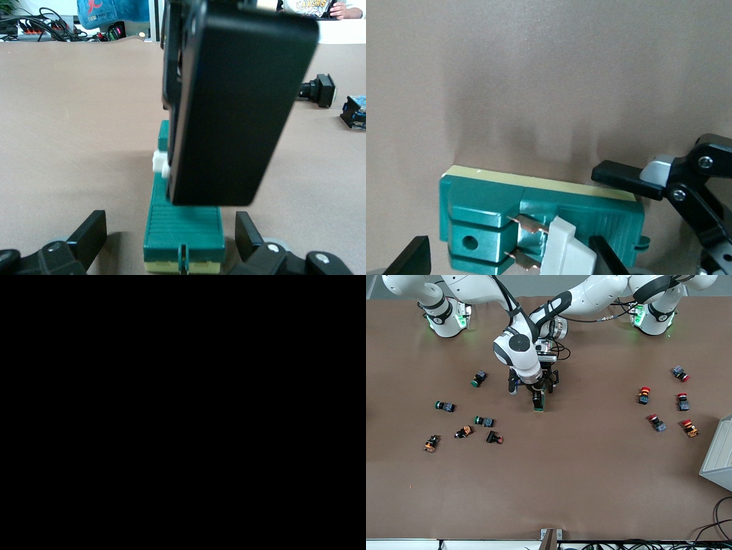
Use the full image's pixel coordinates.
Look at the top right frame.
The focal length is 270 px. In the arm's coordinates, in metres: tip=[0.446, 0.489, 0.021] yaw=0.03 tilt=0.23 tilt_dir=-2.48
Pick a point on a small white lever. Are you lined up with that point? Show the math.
Small white lever: pixel (567, 266)
Where the gripper would land: (509, 239)
Error right in the picture ≈ 0.035 m
Error up in the picture ≈ 0.007 m (measured parallel to the ground, though from here the point appears below the landing spot)
Picture right, in the arm's axes = (cos(yaw), sin(yaw)) = (cos(0.03), sin(0.03)) = (1.000, 0.030)
Picture up, in the arm's axes = (-sin(yaw), cos(yaw)) = (-0.030, 1.000)
Move = error right × picture right + error up × picture up = 0.035 × (1.000, 0.030) + 0.007 × (-0.030, 1.000) = (0.035, 0.008) m
Goal = tip + move = (0.446, 0.489) + (0.035, 0.008) = (0.481, 0.497) m
Distance to move = √(0.035² + 0.008²) = 0.036 m
Lined up (within 0.02 m)? 0.036 ≥ 0.02, so no
